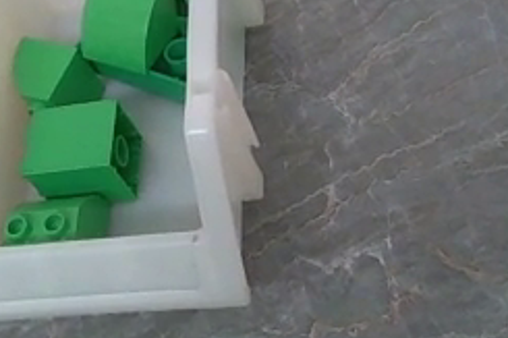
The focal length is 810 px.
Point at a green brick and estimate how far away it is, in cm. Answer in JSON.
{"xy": [50, 73], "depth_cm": 35.2}
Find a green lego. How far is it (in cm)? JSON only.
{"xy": [83, 146], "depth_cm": 32.3}
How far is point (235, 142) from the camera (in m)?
0.282
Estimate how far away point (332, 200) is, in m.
0.321
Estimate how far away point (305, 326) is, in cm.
29.8
